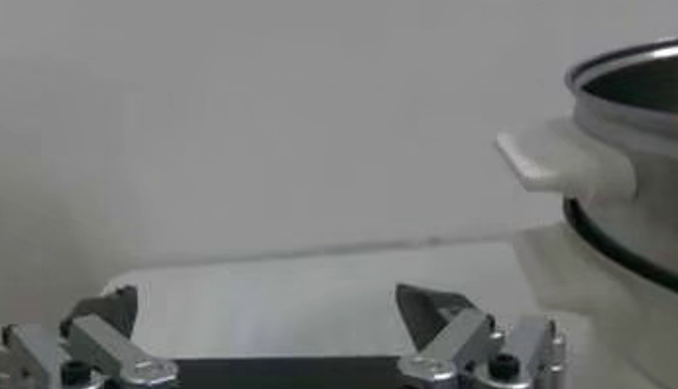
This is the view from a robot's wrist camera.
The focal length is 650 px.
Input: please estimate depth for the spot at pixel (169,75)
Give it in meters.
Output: 0.658
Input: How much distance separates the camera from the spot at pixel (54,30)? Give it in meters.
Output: 0.639
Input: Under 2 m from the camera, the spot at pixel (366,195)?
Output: Yes
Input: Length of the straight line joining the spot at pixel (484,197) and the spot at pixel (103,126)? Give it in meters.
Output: 0.414
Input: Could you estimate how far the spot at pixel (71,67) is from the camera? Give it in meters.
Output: 0.651
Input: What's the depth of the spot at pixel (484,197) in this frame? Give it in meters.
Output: 0.709
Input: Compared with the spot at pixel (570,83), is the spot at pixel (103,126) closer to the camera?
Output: No
